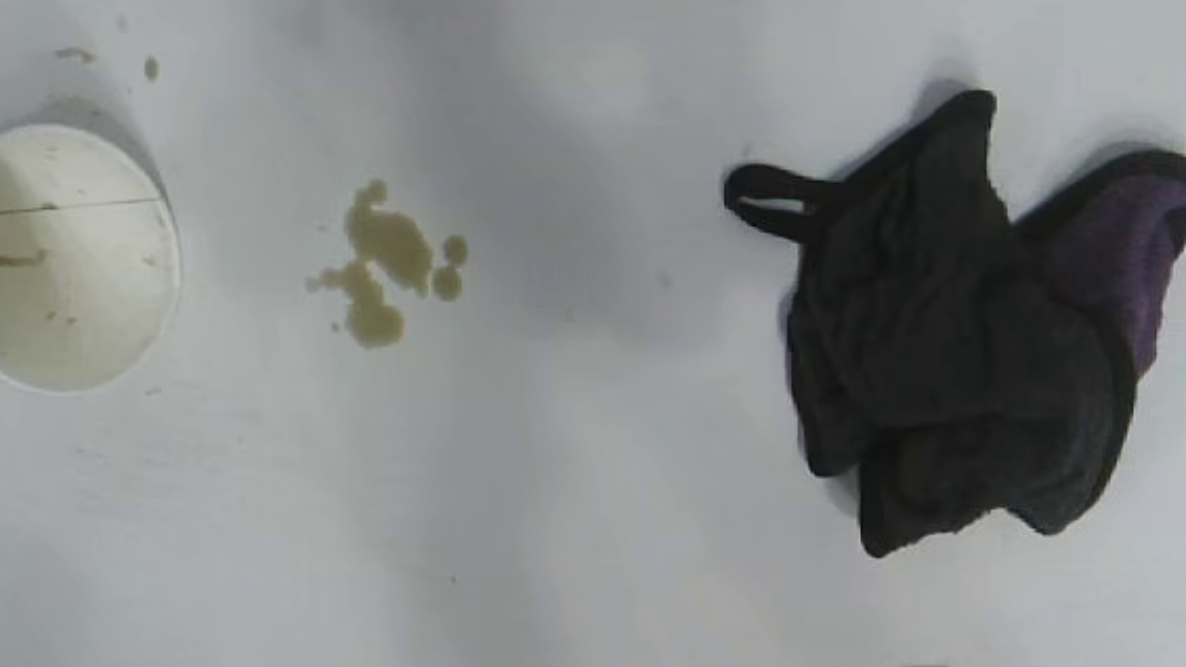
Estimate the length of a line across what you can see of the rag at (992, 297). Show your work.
Actual span ≈ 10.4 cm
Endpoints: (933, 111), (1065, 527)
Span in pixels = √((1065 - 933)² + (527 - 111)²) = 436 px
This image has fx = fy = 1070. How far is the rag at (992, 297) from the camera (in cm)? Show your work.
Distance = focal length × actual span / span in pixels = 1070 × 10.4 / 436 = 25.5 cm
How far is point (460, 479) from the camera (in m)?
0.355
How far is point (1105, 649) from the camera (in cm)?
28.5
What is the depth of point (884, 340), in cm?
25.8
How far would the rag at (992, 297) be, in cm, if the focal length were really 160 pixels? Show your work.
Distance = focal length × actual span / span in pixels = 160 × 10.4 / 436 = 3.8 cm
